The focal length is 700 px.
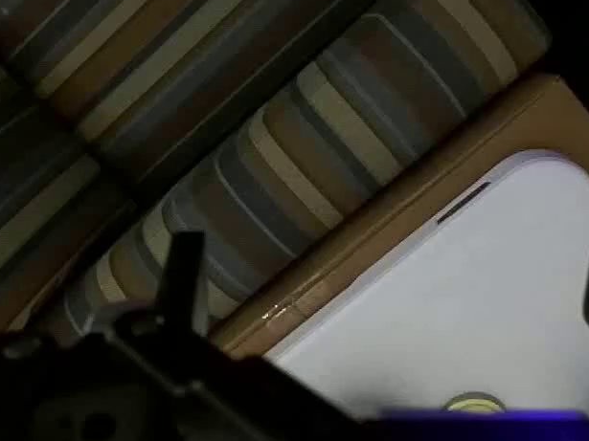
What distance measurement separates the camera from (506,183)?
0.606 metres

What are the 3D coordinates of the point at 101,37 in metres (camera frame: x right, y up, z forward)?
(-0.227, 0.215, 0.809)

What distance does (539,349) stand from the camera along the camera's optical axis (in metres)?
0.649

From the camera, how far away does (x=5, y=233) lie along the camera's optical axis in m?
0.689

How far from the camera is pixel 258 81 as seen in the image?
0.824 metres

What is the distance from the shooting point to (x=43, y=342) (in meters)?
0.110

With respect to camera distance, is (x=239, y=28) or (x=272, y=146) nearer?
(x=272, y=146)

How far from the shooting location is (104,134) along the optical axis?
0.843 meters

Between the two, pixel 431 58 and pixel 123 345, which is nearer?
pixel 123 345

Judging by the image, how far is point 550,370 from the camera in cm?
65.5

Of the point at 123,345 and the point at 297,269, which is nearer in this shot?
the point at 123,345

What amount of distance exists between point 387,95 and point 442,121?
59mm

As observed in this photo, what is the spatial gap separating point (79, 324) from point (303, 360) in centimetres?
23.2

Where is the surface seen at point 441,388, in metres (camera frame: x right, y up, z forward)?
(0.135, -0.154, 0.662)

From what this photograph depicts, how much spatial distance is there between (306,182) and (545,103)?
225 mm

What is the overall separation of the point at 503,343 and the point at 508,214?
0.121 meters

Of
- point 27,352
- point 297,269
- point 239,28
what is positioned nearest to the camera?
point 27,352

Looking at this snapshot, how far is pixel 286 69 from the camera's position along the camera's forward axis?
820 mm

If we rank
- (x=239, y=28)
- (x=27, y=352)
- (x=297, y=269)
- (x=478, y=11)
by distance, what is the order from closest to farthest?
1. (x=27, y=352)
2. (x=478, y=11)
3. (x=297, y=269)
4. (x=239, y=28)

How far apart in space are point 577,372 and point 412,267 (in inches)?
7.16

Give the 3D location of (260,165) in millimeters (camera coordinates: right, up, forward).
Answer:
(-33, 53, 669)

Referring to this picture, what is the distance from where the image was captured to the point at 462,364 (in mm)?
654

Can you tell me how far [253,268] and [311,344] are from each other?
0.098m
